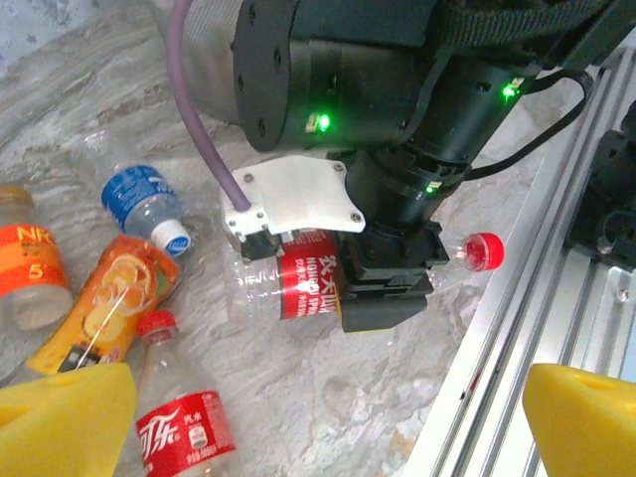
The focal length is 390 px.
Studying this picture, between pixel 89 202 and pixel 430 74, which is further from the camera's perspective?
pixel 89 202

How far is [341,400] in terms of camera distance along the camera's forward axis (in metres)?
0.330

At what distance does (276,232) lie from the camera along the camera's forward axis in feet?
0.667

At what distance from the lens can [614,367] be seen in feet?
1.138

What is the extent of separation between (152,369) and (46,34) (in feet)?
1.835

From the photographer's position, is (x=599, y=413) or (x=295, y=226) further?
(x=295, y=226)

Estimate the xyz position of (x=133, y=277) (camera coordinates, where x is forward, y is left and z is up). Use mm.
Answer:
(322, 157, -32)

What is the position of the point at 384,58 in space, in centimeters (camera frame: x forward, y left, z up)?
(13.0, -2.0, 6.0)

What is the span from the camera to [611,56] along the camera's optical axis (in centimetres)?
61.3

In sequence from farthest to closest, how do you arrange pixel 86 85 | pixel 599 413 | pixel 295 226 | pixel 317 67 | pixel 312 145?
1. pixel 86 85
2. pixel 295 226
3. pixel 312 145
4. pixel 317 67
5. pixel 599 413

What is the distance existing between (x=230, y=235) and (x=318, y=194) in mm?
52

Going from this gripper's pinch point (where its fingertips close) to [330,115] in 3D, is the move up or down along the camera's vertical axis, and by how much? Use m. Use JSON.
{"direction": "up", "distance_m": 0.076}

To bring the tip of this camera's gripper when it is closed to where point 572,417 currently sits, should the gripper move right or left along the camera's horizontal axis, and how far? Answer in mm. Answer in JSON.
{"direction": "right", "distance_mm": 48}

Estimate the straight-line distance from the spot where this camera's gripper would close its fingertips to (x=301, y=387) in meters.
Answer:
0.260

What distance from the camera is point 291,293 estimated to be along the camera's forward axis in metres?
0.237

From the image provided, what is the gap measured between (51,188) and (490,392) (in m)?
0.505

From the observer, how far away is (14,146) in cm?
47.2

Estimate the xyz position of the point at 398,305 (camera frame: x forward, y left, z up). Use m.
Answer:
(0.241, -0.047, -0.041)

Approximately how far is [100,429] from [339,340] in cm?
28.8

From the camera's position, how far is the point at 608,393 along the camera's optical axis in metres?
0.073

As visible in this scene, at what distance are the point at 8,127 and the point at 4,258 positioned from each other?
26.1 cm

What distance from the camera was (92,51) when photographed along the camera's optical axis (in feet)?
1.875

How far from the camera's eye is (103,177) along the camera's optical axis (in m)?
0.384

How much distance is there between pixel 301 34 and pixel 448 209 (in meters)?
0.353

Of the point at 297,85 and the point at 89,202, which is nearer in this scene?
the point at 297,85

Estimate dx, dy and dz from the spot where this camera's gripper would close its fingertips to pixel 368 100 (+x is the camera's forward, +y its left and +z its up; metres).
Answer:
(0.040, -0.014, 0.082)

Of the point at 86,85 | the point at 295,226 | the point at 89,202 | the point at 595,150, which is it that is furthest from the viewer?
the point at 86,85
